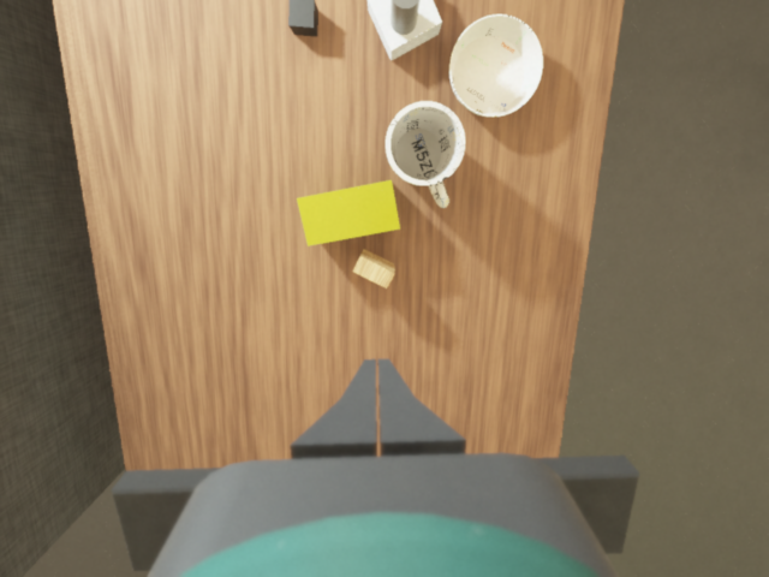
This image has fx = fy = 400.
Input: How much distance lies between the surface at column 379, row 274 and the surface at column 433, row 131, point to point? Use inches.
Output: 7
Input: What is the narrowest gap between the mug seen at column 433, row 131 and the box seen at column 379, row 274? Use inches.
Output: 4
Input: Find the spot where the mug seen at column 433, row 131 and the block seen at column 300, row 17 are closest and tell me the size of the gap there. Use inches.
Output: 6
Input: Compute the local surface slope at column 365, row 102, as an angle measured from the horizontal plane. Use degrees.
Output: 0
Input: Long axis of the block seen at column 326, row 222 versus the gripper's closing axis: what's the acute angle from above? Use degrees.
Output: 10
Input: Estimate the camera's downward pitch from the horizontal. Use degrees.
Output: 76
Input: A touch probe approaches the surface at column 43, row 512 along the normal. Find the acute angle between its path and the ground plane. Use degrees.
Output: 0
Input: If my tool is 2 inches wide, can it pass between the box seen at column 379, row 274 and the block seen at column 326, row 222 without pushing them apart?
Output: no
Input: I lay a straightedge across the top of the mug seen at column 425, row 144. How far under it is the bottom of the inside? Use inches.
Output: 4
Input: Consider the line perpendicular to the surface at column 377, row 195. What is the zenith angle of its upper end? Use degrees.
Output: 0
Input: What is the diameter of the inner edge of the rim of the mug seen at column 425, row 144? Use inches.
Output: 3
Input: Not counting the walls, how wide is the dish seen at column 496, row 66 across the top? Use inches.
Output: 4
